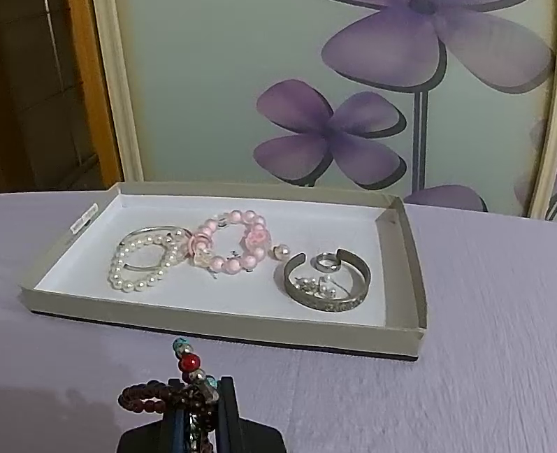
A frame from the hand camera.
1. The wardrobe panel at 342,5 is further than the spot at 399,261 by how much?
roughly 29.6 cm
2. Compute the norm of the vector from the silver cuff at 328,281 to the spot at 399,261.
roughly 6.7 cm
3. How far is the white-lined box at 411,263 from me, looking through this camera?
roughly 33.2 cm
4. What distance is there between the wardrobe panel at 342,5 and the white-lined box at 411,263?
roughly 51.0 cm
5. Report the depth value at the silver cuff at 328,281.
roughly 34.0 cm
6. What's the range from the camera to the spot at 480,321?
roughly 30.0 cm
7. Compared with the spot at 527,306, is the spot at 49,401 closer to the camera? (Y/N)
Y
